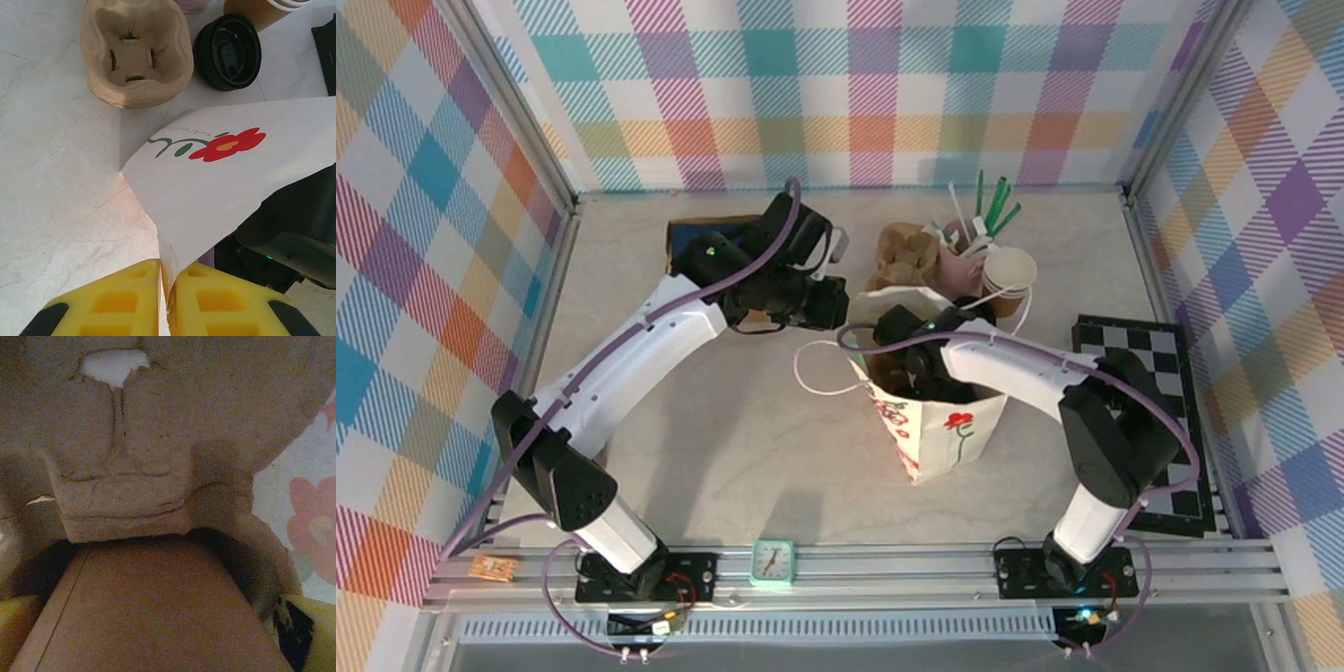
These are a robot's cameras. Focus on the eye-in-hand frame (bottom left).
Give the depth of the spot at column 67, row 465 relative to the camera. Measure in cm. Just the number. 7.5
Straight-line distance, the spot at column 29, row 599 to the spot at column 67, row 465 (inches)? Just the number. 1.7
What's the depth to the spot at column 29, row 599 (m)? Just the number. 0.083
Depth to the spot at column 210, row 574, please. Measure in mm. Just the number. 82
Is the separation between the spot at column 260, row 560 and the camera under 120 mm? Yes
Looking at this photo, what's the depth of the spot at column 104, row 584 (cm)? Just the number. 7.3
